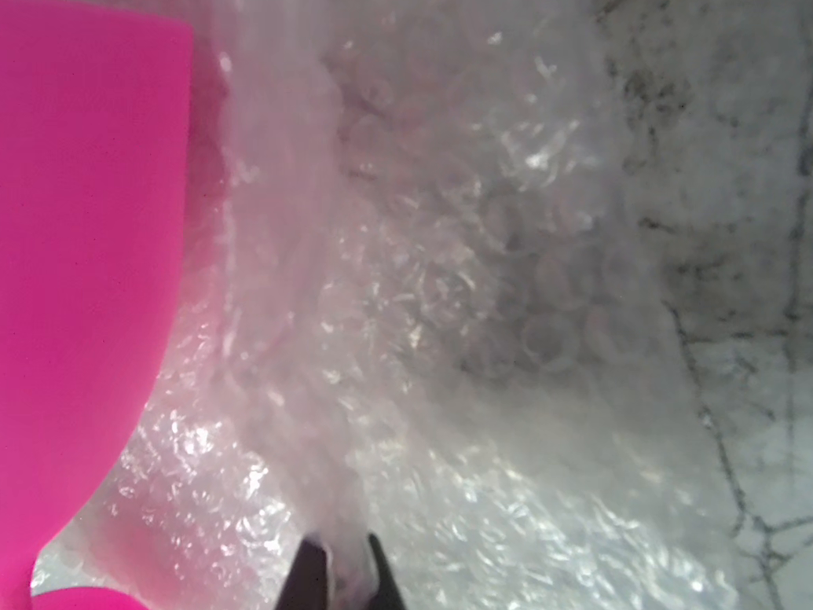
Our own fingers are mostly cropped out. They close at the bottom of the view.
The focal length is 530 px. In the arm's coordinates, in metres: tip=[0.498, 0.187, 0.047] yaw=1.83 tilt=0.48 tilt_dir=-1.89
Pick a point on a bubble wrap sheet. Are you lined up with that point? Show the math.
Bubble wrap sheet: at (424, 375)
Where the gripper would land: (397, 475)
Gap right in the image ~ 0.005 m
Gap up in the image ~ 0.024 m
Image right, in the arm's axes = (cos(yaw), sin(yaw)) = (cos(1.83), sin(1.83)) = (-0.256, 0.967)
Image up, in the arm's axes = (-sin(yaw), cos(yaw)) = (-0.967, -0.256)
Move = gap right * image right + gap up * image up = 0.005 * (-0.256, 0.967) + 0.024 * (-0.967, -0.256) = (-0.024, -0.001) m
Goal = tip + move = (0.498, 0.187) + (-0.024, -0.001) = (0.474, 0.186) m
Distance to move = sqrt((-0.024)**2 + (-0.001)**2) = 0.024 m
Lined up (within 0.02 m)? 0.024 >= 0.02, so no
